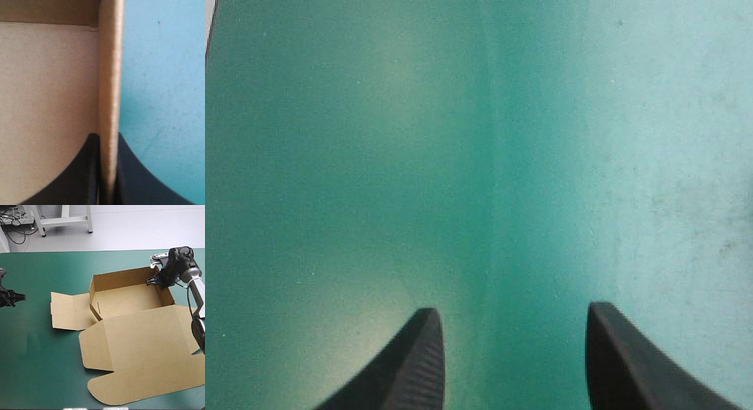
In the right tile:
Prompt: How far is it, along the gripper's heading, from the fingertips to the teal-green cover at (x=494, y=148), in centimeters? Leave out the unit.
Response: 18.2

